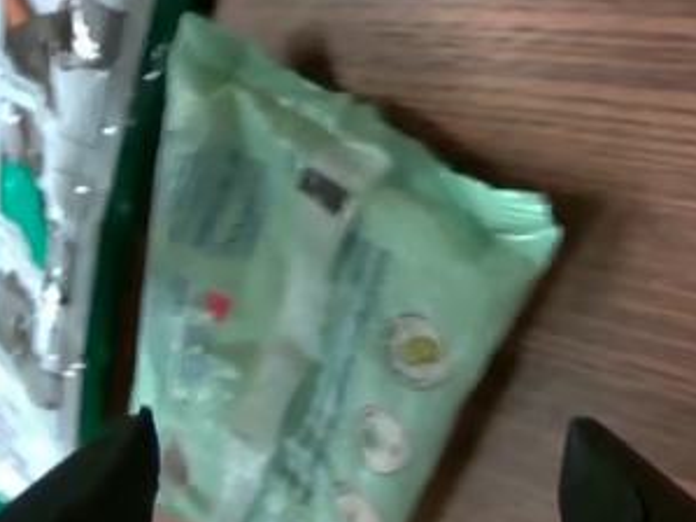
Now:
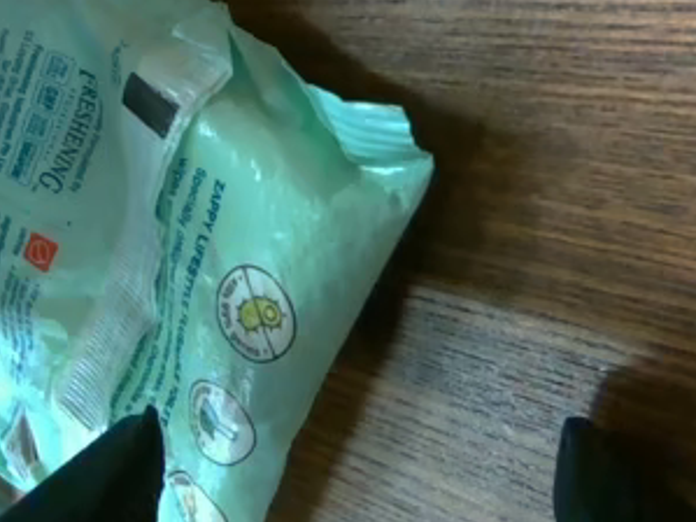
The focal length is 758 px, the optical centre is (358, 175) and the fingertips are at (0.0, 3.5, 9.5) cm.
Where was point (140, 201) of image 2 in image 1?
[310, 265]
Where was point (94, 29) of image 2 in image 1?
[266, 128]
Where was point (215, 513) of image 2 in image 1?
[373, 516]
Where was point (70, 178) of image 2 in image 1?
[243, 246]
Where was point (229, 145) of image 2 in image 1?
[392, 222]
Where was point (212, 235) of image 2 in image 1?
[378, 291]
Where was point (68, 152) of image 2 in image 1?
[241, 225]
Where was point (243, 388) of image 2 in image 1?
[403, 411]
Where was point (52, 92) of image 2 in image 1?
[229, 177]
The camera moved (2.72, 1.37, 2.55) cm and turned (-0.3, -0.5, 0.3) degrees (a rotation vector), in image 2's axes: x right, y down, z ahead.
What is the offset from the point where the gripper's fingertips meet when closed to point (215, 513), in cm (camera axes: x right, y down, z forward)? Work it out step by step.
Match in image 1: (373, 516)
Lens distortion: small
With the camera's turn undone = (373, 516) rotated by (0.3, 0.5, -0.3) degrees = (381, 511)
Disparity in x = 381 - 215 = 166 px
Pixels from centre = 381 - 358 = 23 px
Depth = (focal length * move right - pixels from centre * move ahead) / disparity = (758 * 2.72 - 23 * 2.55) / 166 = (2061.76 - 58.65) / 166 = 2003.11 / 166 = 12.1 cm
Right of the camera = (x - centre x) * depth / focal length = (215 - 358) * 12.1 / 758 = -2.3 cm
Down from the camera = (y - centre y) * depth / focal length = (513 - 175) * 12.1 / 758 = 5.4 cm
Offset = (right, down, depth) - fingertips = (-2.3, 5.4, 12.1) - (0.0, 3.5, 9.5) = (-2.3, 1.9, 2.6) cm
Is that point where the fingertips would close? no
